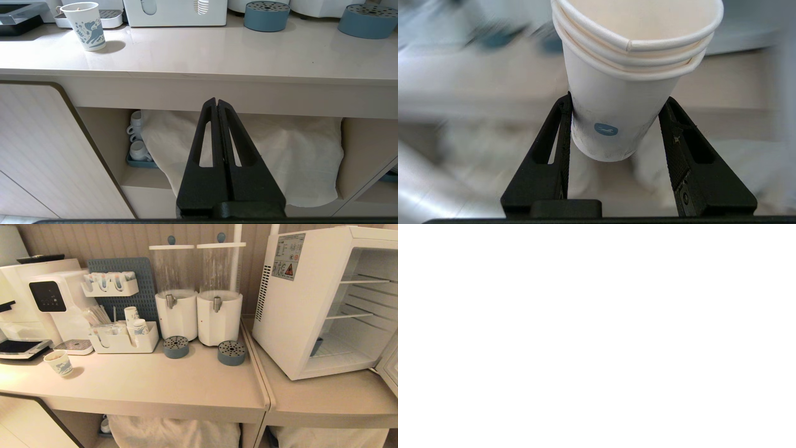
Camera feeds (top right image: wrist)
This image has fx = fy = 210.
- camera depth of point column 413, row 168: 955 mm
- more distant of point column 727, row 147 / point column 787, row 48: Point column 727, row 147
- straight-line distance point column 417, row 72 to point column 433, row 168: 573 mm
